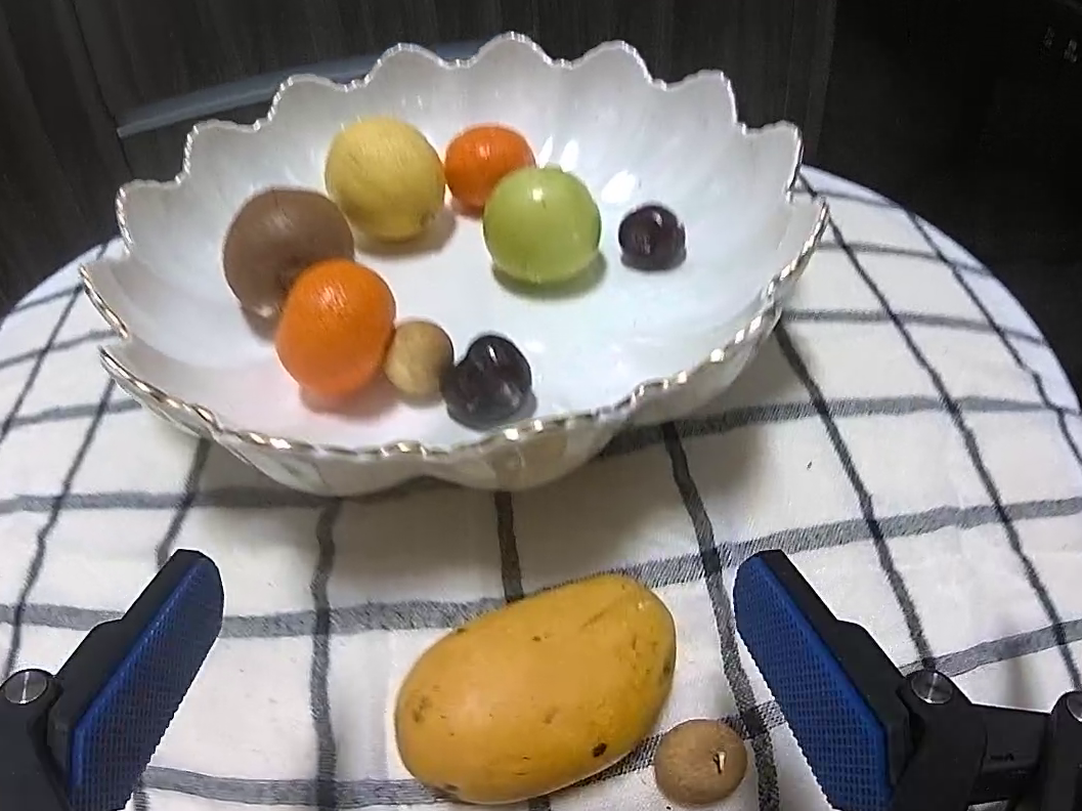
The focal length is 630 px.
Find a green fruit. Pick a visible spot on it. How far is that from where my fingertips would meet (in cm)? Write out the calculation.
Where the fingertips would meet: pixel (476, 541), depth ≈ 13.1 cm
Green fruit: pixel (538, 214), depth ≈ 23.7 cm
Ahead = object depth - fingertip depth = 23.7 - 13.1 = 10.6 cm
Right of the fingertips ≈ 2.4 cm
Down from the fingertips ≈ -9.8 cm
Straight-line distance = √(ahead² + right² + down²) = √(10.6² + 2.4² + (-9.8)²) = 14.6 cm
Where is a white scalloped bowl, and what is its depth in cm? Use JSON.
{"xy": [636, 348], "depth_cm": 23.0}
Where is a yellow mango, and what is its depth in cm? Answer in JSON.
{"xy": [522, 703], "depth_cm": 12.5}
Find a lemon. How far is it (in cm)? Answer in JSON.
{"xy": [385, 177], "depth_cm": 26.1}
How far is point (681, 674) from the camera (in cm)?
15.5
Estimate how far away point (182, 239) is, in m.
0.263
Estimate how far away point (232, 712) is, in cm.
15.7
